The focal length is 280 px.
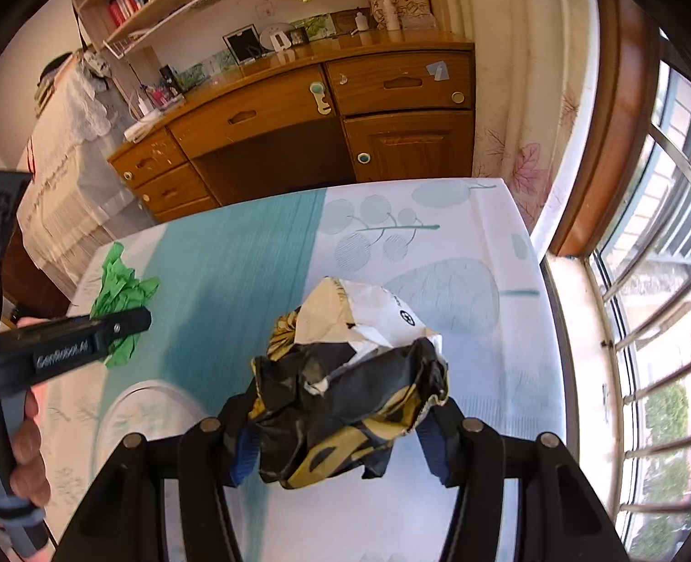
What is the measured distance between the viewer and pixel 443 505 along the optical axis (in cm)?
10.9

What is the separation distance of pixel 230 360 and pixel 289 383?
13.2cm

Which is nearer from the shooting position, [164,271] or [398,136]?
[164,271]

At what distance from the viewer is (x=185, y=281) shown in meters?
0.247

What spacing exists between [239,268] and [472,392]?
0.679 ft

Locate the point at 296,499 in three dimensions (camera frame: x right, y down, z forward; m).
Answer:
(-0.029, 0.129, 0.126)

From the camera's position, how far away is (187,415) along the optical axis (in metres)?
0.169

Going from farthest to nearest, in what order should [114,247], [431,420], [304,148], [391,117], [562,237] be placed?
[304,148] > [391,117] > [562,237] > [114,247] > [431,420]

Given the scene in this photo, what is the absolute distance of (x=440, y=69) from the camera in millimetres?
464

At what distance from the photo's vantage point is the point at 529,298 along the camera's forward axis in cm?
16.1

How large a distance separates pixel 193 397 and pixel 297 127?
2.213 ft

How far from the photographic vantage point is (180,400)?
178 millimetres

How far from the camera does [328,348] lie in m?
0.083

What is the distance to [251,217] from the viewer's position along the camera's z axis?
27.2 centimetres

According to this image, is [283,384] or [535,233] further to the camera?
[535,233]

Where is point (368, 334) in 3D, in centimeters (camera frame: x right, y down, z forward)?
(0.7, 1.7, 8.7)

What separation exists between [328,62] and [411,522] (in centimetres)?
73.3
